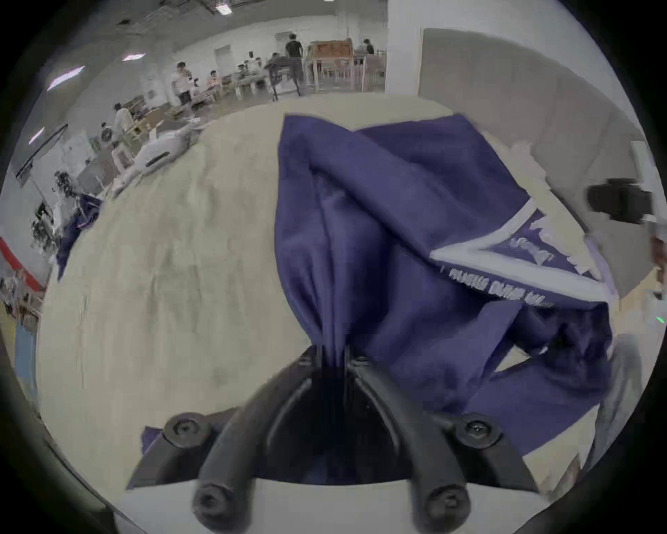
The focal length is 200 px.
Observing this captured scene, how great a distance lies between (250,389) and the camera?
14.5 cm

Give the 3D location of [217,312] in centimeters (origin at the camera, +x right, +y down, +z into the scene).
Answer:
(-12.4, 4.8, 18.4)

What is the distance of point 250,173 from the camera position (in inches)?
12.72

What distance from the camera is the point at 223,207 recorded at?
275mm

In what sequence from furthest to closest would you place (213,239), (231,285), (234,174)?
(234,174), (213,239), (231,285)

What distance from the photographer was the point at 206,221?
0.855 feet

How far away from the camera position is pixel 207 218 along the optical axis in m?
0.264

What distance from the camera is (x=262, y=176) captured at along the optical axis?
31.2 centimetres

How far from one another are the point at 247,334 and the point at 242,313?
2.4 cm

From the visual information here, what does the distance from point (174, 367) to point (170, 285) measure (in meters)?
0.110

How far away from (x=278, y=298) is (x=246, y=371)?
78 mm

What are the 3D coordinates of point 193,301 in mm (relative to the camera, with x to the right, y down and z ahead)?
(-163, 39, 191)

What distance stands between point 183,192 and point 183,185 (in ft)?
0.116

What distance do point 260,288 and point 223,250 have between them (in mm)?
84

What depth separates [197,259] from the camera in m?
0.223

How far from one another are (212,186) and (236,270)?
22.7cm

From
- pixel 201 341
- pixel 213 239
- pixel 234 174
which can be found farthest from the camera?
pixel 234 174

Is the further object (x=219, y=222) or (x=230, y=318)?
(x=219, y=222)

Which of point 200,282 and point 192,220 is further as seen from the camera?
point 192,220

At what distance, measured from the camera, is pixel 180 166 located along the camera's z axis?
1.342 feet

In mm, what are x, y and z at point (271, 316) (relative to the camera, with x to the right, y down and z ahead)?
(-60, 48, 182)

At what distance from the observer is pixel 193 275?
210 mm

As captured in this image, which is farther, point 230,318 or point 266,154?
point 266,154
